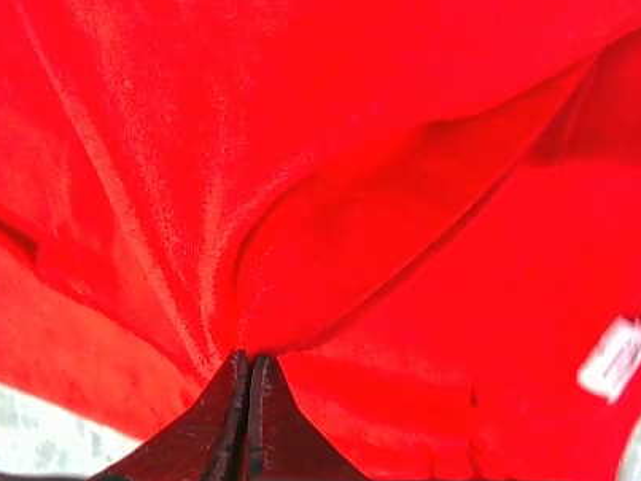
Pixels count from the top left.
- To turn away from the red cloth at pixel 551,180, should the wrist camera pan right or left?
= left
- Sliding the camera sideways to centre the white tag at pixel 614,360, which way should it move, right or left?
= right
